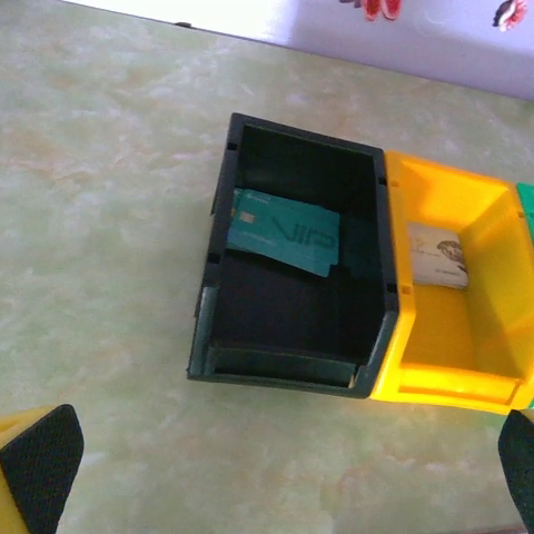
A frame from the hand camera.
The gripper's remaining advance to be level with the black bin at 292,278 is 0.229 m.
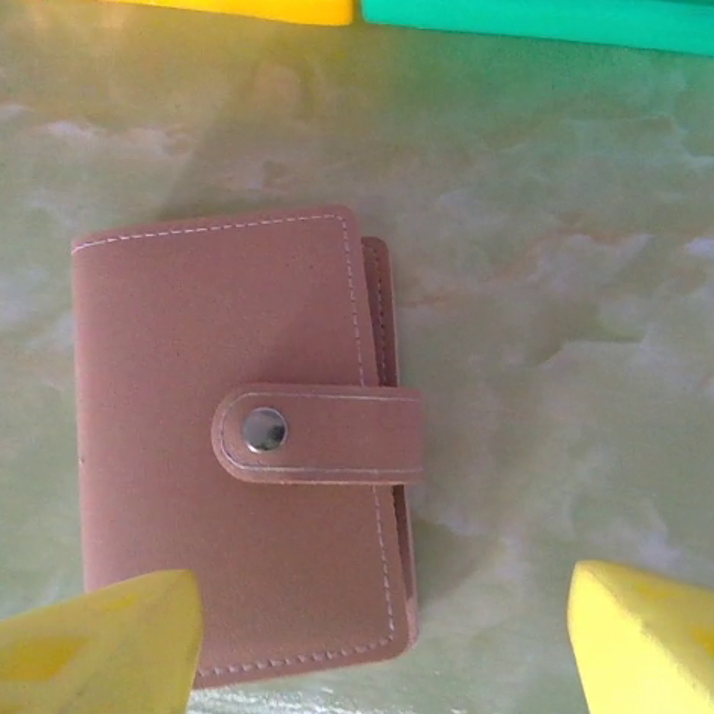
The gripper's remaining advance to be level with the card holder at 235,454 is 0.038 m.
